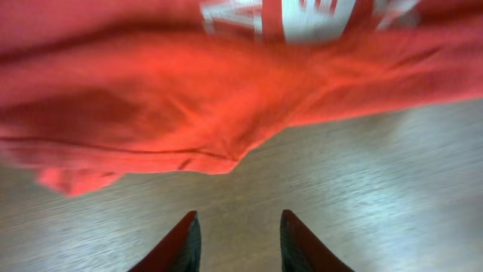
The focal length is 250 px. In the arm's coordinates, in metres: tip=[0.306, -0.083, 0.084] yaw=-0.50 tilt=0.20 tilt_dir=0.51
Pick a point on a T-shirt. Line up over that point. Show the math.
T-shirt: at (152, 85)
Going straight down, the gripper lands at: (227, 145)
Gap right in the picture ≈ -0.052 m
Gap up in the picture ≈ 0.046 m
Picture right, in the arm's axes = (cos(yaw), sin(yaw)) = (cos(-0.50), sin(-0.50)) = (0.878, -0.479)
Picture up, in the arm's axes = (-sin(yaw), cos(yaw)) = (0.479, 0.878)
Move = gap right × picture right + gap up × picture up = -0.052 × (0.878, -0.479) + 0.046 × (0.479, 0.878) = (-0.024, 0.065) m
Goal = tip + move = (0.306, -0.083) + (-0.024, 0.065) = (0.282, -0.018) m
Distance to move = √((-0.024)² + 0.065²) = 0.069 m
Lined up before the move (within 0.02 m)? 0.069 ≥ 0.02, so no
